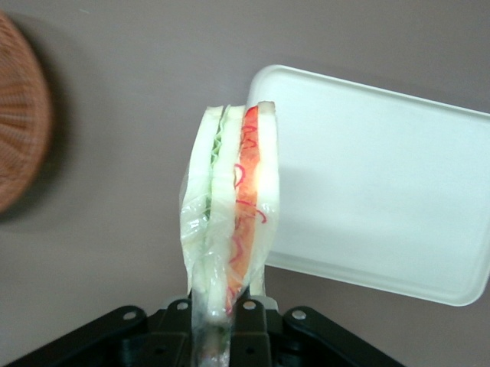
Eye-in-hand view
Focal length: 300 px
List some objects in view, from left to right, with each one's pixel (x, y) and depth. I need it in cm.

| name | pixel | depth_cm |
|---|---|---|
| brown wicker basket | [25, 123] | 39.2 |
| white plastic tray | [381, 189] | 40.2 |

